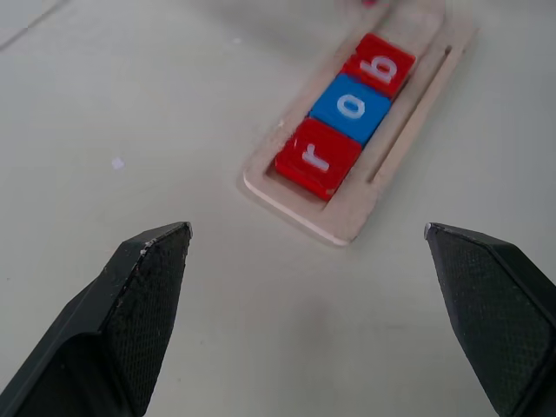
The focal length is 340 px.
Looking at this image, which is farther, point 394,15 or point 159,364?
point 394,15

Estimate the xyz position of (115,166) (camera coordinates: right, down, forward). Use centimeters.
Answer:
(-7.6, -2.0, 15.9)

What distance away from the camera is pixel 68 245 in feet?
0.470

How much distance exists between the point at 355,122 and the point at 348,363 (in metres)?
0.108

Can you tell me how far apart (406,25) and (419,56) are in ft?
0.081

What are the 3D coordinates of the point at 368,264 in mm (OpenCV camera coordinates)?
(40, 24, 150)

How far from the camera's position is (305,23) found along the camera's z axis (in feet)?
0.660

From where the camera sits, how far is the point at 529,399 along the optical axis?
0.200ft

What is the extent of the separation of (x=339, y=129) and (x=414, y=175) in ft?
0.144

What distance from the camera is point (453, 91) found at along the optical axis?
18.9 cm

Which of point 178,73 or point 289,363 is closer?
point 289,363

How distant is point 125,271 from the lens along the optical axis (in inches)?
2.62

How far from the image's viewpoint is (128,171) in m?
0.158

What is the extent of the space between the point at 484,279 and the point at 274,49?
16.6 cm

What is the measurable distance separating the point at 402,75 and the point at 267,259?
12.0cm

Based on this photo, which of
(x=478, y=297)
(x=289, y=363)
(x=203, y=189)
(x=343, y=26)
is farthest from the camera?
(x=343, y=26)

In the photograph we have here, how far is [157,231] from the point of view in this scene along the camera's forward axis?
88 mm

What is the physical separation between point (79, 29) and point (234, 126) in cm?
10.7

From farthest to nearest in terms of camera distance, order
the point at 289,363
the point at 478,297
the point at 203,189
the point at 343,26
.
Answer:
the point at 343,26
the point at 203,189
the point at 289,363
the point at 478,297

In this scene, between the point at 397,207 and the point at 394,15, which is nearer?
the point at 397,207

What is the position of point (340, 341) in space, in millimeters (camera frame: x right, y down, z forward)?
(25, 52, 136)

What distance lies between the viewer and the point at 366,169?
0.533 ft

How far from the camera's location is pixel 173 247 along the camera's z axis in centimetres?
8.8
